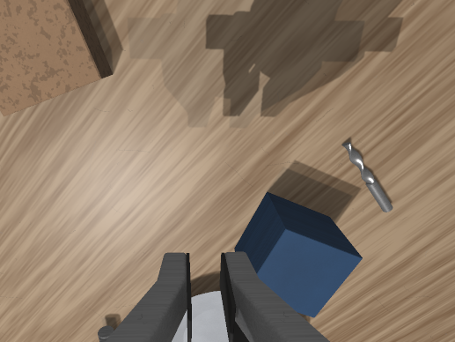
Query: Distance the end effector must still advance to come level with the cube at (297, 253)? I need it in mm. Answer in a sentence.
Result: Ignoring sideways offset, the cube at (297, 253) is ahead of the fingertips along the gripper's pointing direction by 57 mm.
Query: What's the sideways correction so the jaws line up with the drill bit? I need it in mm. Answer in a sentence.
Result: The side offset from the fingertips to the drill bit works out to 134 mm to the right.
Query: Could you tell me how far to the left or right the box at (31, 49) is from the fingers? I need it in mm. Answer in a sentence.
Result: In the left-right direction, the box at (31, 49) is displaced from the claw by 96 mm to the left.
Query: How far do I shift left or right to line up with the cube at (297, 253)? I need it in mm. Answer in a sentence.
Result: The arm's lateral step to align the jaws with the cube at (297, 253) is 67 mm to the right.
Query: how should the end effector move to reach the spot at pixel (223, 156), relative to itself
I need it in mm. Answer in a sentence.
Result: The move that takes the tool tip to the spot at pixel (223, 156), in its own frame, is 21 mm to the right, 17 mm up and 118 mm forward.
Query: Would a 57 mm advance of the TCP along its approach vector fall short of the box at (31, 49)? Answer yes or no.
Result: yes
Query: Determine the lateral and vertical displacement of the end effector required to align it with the spot at pixel (0, 276) in the gripper frame. I need it in mm. Answer in a sentence.
Result: Lining the jaws up with the spot at pixel (0, 276) requires a translation of 182 mm to the left and 100 mm down.
Query: Whether the spot at pixel (24, 150) is to the gripper's right. Answer yes or no.
Result: no
